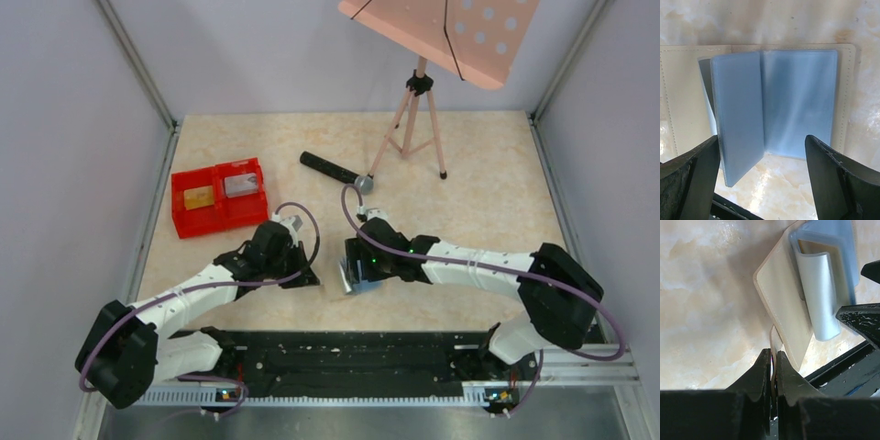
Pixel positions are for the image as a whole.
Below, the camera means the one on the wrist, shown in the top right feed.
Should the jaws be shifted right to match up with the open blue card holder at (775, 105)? yes
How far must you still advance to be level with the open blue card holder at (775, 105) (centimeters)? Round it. 3 cm
